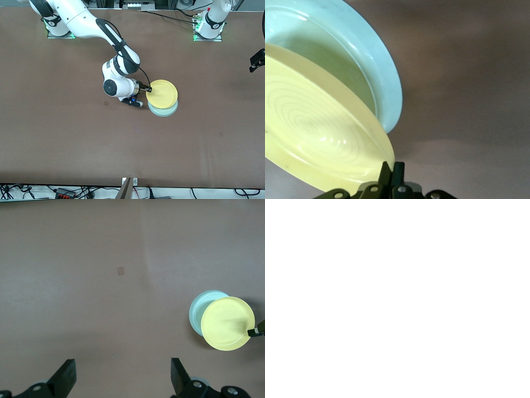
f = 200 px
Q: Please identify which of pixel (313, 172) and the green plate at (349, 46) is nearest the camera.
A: The nearer to the camera, of pixel (313, 172) and the green plate at (349, 46), is the green plate at (349, 46).
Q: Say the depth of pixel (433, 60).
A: The depth of pixel (433, 60) is 158 millimeters.
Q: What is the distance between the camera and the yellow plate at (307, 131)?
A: The depth of the yellow plate at (307, 131) is 189 millimeters.
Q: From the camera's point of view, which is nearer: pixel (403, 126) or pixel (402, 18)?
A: From the camera's viewpoint, the closer of pixel (403, 126) and pixel (402, 18) is pixel (402, 18).
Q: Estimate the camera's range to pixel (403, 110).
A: Along the camera's viewing axis, pixel (403, 110) is 202 millimeters out.
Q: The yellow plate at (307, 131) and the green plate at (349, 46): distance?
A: A string stretched from the yellow plate at (307, 131) to the green plate at (349, 46) would measure 86 millimeters.
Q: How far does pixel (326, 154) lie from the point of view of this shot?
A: Pixel (326, 154) lies at roughly 200 millimeters from the camera.
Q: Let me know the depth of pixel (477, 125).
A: Pixel (477, 125) sits 175 millimeters from the camera.
